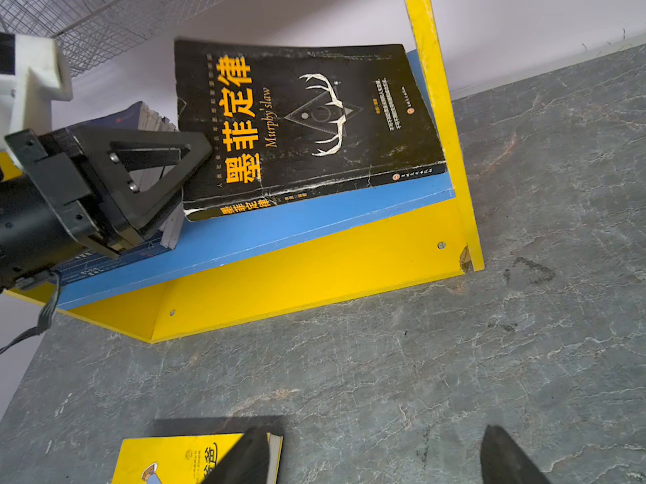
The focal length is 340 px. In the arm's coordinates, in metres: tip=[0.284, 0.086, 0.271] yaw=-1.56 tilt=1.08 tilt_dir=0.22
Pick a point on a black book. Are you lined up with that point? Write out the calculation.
Black book: at (309, 121)
Going straight down, the gripper lands at: (477, 472)
Gap right in the picture ≈ -0.075 m
Gap up in the picture ≈ 0.237 m
Picture right, in the arm's axes = (cos(yaw), sin(yaw)) = (cos(-1.56), sin(-1.56)) = (0.011, -1.000)
Picture up, in the arm's axes = (-sin(yaw), cos(yaw)) = (1.000, 0.011)
Move = gap right · picture right + gap up · picture up = -0.075 · (0.011, -1.000) + 0.237 · (1.000, 0.011) = (0.236, 0.078) m
Goal = tip + move = (0.284, 0.086) + (0.236, 0.078) = (0.520, 0.164) m
Length of the move = √(0.236² + 0.078²) = 0.249 m
Lined up (within 0.02 m)? 0.249 ≥ 0.02, so no
